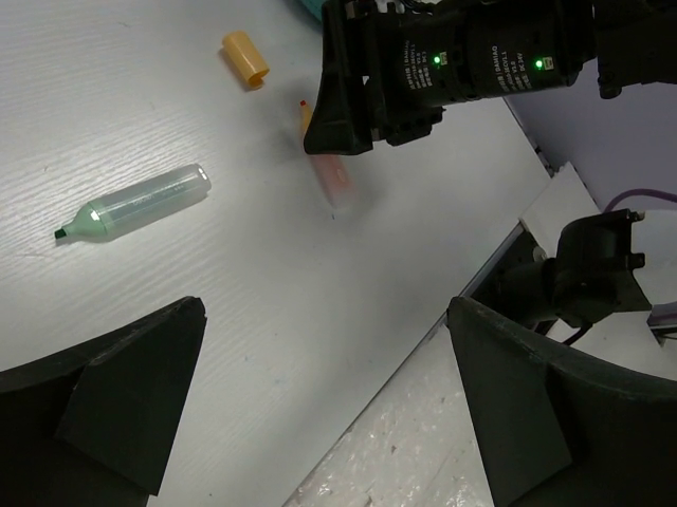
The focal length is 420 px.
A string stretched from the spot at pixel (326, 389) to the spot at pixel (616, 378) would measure 26.7 cm.
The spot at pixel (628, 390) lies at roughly 6.3 cm from the camera.
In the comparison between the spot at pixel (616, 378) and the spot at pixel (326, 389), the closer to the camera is the spot at pixel (616, 378).
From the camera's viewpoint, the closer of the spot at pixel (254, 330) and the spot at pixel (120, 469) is the spot at pixel (120, 469).
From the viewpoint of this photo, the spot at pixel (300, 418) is 30.4 cm away.
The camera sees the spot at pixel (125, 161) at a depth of 28.3 cm.
